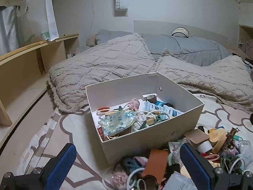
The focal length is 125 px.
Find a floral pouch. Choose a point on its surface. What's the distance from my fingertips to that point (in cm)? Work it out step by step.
Where the fingertips would meet: at (126, 141), depth ~ 13.1 cm
Floral pouch: at (118, 123), depth ~ 33.9 cm
Ahead = object depth - fingertip depth = 33.9 - 13.1 = 20.8 cm
Right of the fingertips ~ -2.3 cm
Down from the fingertips ~ 0.5 cm
Straight-line distance = sqrt(ahead**2 + right**2 + down**2) = sqrt(20.8**2 + (-2.3)**2 + 0.5**2) = 20.9 cm
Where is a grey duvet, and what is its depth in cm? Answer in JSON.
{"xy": [185, 47], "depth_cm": 80.5}
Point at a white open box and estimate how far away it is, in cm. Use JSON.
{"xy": [148, 137], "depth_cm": 27.7}
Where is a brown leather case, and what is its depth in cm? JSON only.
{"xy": [155, 164], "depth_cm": 25.1}
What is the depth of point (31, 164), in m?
0.242
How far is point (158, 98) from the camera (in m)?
0.546
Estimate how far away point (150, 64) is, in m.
0.739
